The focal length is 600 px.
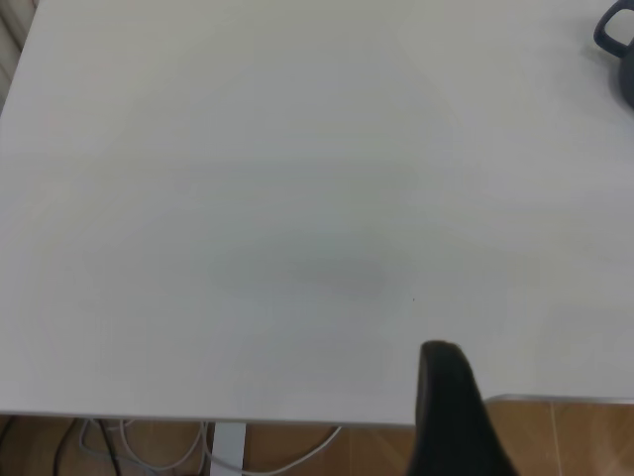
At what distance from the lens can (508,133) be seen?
22.92 inches

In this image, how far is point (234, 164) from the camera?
22.69 inches

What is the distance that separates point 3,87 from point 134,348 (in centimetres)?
44.7

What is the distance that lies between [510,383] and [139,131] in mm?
410

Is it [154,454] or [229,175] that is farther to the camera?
[154,454]

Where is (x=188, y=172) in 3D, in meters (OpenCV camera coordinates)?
(-0.128, -0.069, 0.574)

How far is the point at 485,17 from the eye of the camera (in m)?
0.646

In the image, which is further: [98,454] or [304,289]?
[98,454]

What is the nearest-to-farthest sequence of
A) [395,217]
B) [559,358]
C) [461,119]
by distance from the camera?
[559,358]
[395,217]
[461,119]

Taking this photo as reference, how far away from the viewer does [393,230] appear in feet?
1.775

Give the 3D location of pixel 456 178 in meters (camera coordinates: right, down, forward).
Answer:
(0.122, -0.061, 0.562)

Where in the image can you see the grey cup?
(628, 77)

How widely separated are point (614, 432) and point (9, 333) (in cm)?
146.9

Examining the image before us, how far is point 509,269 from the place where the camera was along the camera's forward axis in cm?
52.2

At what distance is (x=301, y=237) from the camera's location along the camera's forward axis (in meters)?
0.541

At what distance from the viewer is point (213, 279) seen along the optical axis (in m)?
0.526

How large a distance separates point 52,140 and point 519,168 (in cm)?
44.5

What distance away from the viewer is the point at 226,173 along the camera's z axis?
572 mm
